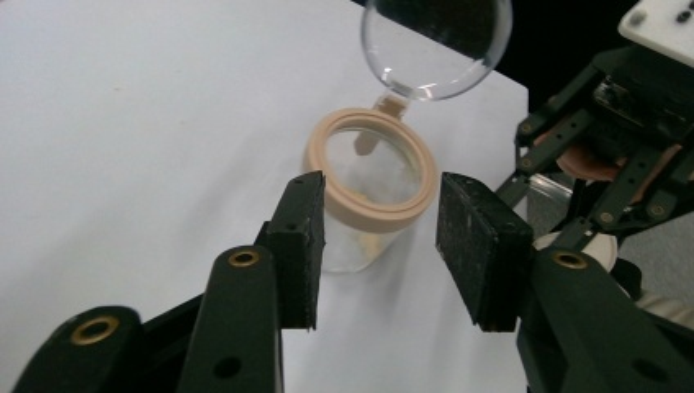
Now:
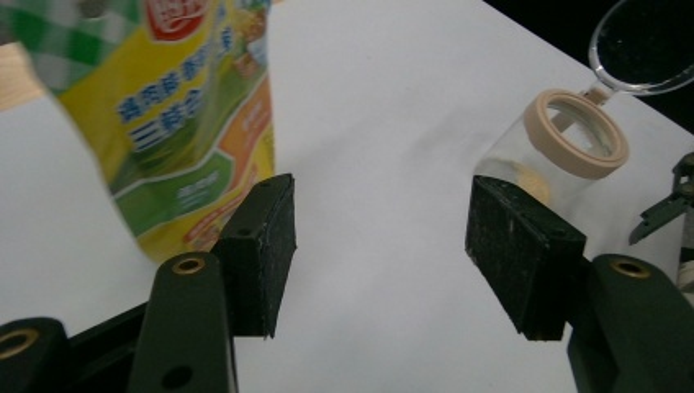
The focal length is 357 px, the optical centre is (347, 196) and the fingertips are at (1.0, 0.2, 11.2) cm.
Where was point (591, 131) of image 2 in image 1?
[398, 149]
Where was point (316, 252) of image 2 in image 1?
out of view
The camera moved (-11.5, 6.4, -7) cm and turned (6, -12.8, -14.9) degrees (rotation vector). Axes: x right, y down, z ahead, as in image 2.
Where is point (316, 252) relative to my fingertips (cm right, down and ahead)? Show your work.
Match in image 1: out of view, so can't triangulate
Depth by eye ≈ 25.8 cm
Right of the camera = (x − centre x) × depth / focal length = (316 − 347) × 25.8 / 357 = -2.2 cm
Down from the camera = (y − centre y) × depth / focal length = (252 − 196) × 25.8 / 357 = 4.0 cm
From the fingertips = (right, down, depth) − fingertips = (-2.2, 4.0, 25.8) − (1.0, 0.2, 11.2) = (-3.2, 3.8, 14.6) cm
Between the fingers? no
